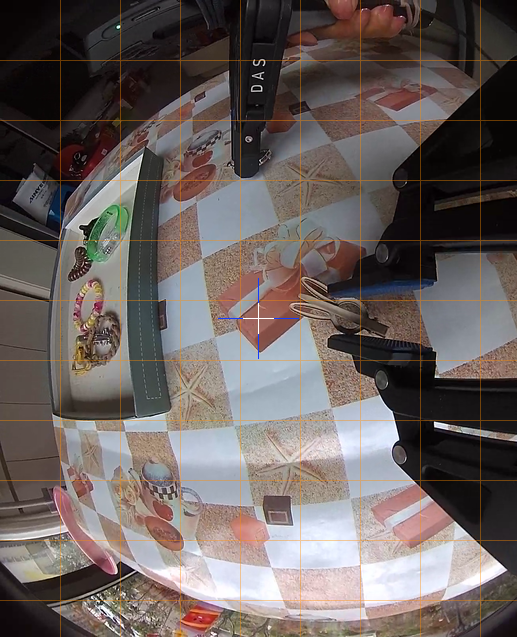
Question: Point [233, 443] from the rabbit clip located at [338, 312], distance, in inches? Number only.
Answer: 4.4

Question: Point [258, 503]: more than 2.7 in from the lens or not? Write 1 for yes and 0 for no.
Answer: 1

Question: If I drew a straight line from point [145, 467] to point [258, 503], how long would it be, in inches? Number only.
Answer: 4.6

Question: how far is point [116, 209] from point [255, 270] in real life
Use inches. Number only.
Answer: 8.6

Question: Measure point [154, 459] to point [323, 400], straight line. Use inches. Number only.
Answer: 6.3

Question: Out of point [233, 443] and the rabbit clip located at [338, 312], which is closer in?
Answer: rabbit clip located at [338, 312]

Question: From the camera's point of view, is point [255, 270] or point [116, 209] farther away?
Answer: point [116, 209]

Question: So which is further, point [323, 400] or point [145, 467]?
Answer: point [145, 467]

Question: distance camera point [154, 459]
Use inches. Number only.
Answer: 6.8

